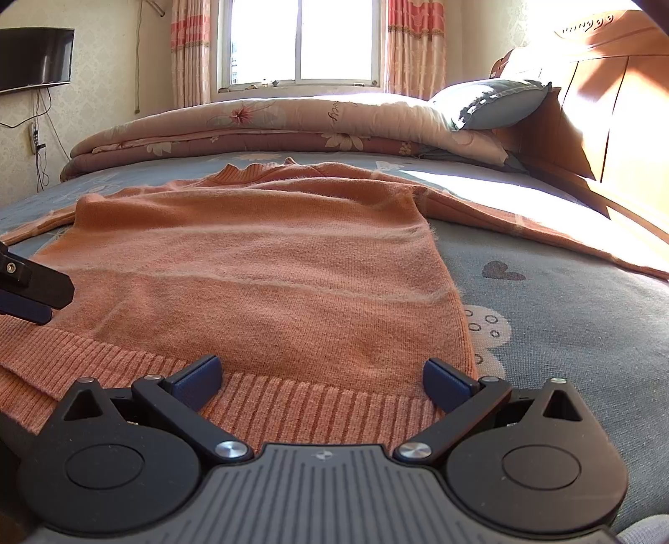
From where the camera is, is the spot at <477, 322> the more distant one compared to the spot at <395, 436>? yes
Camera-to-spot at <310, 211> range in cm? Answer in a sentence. It's about 33.3 cm away.
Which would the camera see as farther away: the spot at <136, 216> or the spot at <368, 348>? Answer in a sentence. I think the spot at <136, 216>.
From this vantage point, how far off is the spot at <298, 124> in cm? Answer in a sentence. I'd say 93.5 cm.
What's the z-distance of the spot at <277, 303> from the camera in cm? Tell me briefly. 19.4 cm from the camera.
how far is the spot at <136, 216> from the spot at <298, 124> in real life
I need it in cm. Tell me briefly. Estimated: 77.1 cm.
